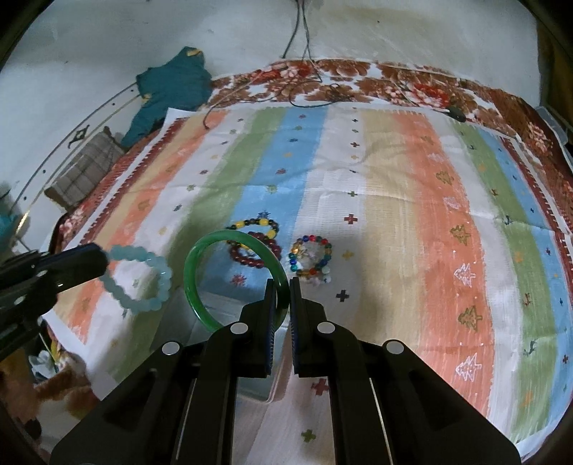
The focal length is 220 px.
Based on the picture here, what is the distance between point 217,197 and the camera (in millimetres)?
406

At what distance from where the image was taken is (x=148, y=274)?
0.320 metres

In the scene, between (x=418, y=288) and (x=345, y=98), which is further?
(x=345, y=98)

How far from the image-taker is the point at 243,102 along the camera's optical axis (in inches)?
27.28

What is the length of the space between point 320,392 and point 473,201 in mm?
405

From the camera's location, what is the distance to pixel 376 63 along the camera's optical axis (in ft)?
2.084

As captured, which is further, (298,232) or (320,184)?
(320,184)

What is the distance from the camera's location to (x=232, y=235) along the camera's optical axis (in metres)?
0.128

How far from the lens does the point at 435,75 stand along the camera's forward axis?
56.1 centimetres

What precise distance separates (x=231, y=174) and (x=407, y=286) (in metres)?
0.388

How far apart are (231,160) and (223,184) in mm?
83

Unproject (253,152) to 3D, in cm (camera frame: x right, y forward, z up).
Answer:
(-7.5, 47.9, 18.7)

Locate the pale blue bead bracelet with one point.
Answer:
(138,277)

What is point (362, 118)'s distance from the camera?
19.87 inches

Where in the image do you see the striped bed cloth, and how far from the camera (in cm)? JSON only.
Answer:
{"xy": [394, 222], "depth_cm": 30.4}

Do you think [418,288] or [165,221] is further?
[165,221]

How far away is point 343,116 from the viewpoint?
524mm

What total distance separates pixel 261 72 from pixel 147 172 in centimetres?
66.1

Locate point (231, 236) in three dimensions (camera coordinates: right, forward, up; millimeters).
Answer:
(-32, 128, -2)
